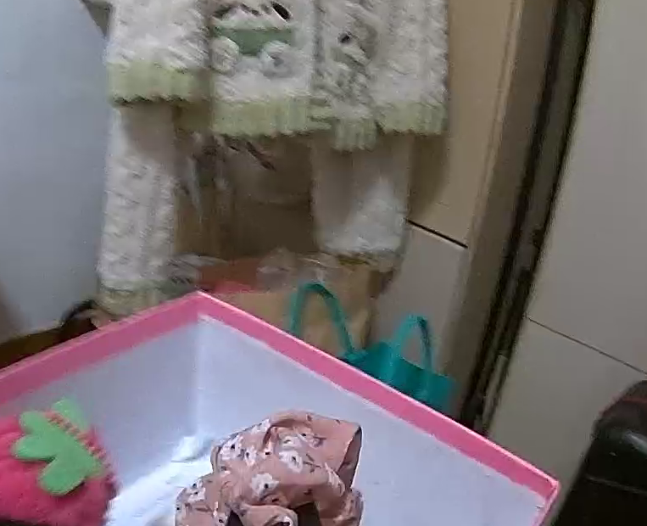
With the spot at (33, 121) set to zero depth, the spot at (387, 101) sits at -11.2 in.
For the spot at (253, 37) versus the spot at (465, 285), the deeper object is the spot at (465, 285).
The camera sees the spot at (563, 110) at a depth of 35.5 in.
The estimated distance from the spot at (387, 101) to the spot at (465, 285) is 15.3 in.
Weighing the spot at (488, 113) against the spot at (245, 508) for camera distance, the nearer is the spot at (245, 508).
